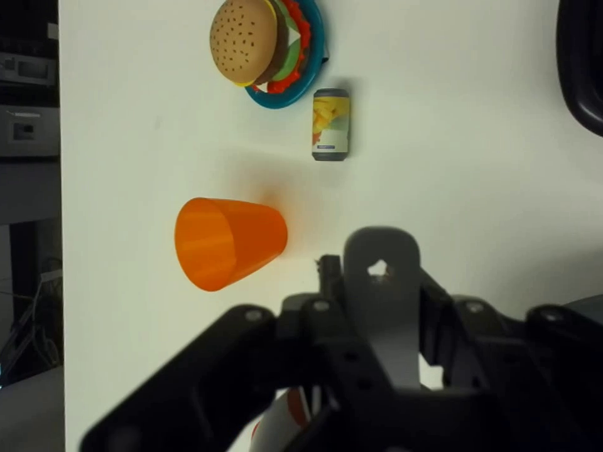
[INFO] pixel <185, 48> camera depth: 19.6 in
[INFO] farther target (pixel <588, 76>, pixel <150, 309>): Pixel <150, 309>
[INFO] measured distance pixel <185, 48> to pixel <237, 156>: 5.5 in
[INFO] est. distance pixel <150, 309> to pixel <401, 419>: 23.3 in
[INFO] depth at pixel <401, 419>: 3.1 in
